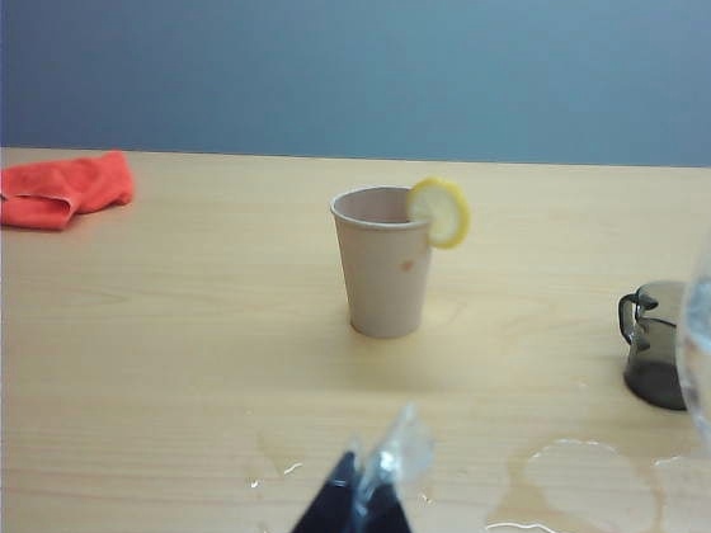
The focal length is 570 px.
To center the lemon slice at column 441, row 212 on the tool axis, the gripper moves 22 mm to the right and 79 mm down.
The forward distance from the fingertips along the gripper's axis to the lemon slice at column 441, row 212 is 265 mm.
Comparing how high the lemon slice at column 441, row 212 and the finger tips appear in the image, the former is higher.
